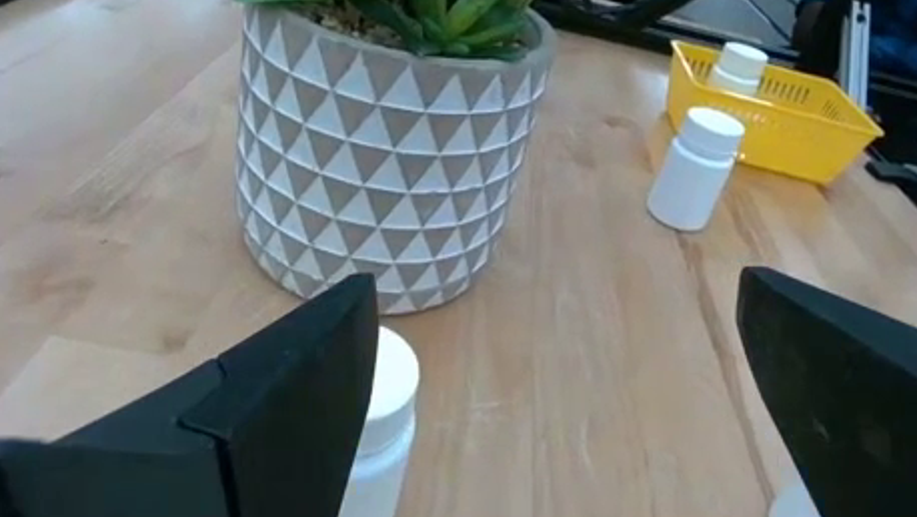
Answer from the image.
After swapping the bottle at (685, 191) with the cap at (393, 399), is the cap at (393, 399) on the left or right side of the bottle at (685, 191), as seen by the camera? right
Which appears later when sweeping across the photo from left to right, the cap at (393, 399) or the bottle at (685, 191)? the bottle
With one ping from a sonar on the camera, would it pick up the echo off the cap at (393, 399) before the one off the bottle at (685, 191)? yes
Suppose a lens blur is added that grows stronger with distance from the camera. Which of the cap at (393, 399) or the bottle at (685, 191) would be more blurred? the bottle
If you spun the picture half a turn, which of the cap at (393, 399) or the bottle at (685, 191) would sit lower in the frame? the bottle
